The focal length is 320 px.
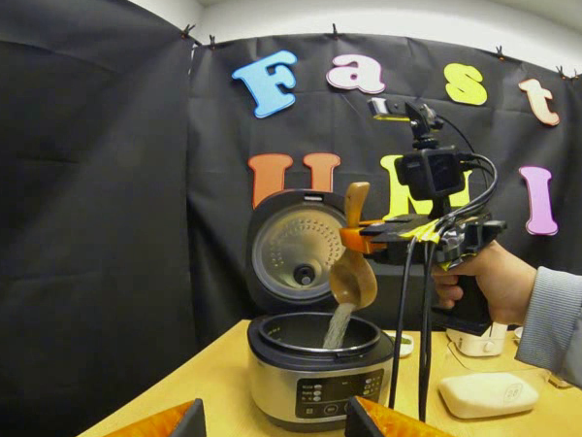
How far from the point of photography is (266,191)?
1.075m

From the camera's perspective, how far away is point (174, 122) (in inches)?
41.40

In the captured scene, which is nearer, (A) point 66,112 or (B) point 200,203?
(A) point 66,112

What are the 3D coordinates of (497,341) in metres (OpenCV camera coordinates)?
(0.521, 0.320, 0.586)

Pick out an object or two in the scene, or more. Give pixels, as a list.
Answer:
- thin pale stream (339,325)

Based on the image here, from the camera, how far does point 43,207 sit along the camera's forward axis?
620 mm

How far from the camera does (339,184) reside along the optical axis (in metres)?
1.053

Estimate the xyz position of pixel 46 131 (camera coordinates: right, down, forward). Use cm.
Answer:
(-66.2, -31.4, 62.2)

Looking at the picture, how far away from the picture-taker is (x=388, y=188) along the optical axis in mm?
1030

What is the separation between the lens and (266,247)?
0.529m

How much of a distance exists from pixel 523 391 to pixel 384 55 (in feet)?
4.422

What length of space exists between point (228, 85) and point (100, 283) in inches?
38.39

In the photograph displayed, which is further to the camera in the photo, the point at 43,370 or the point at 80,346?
the point at 80,346

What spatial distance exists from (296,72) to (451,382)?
1263mm

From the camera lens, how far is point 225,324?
3.411ft

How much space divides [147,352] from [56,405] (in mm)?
382

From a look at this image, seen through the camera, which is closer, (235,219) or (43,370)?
(43,370)

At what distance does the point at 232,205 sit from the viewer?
1.074 m
